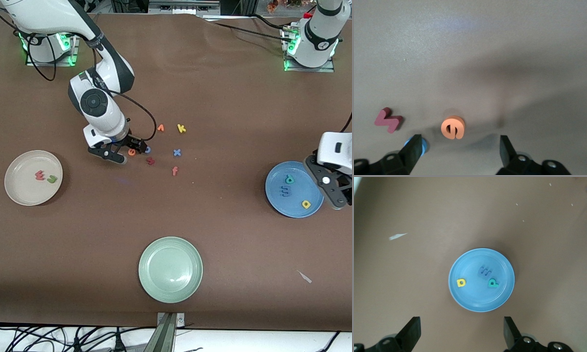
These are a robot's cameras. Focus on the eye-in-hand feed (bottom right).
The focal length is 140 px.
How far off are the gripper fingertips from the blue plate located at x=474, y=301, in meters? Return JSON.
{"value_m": 0.286}
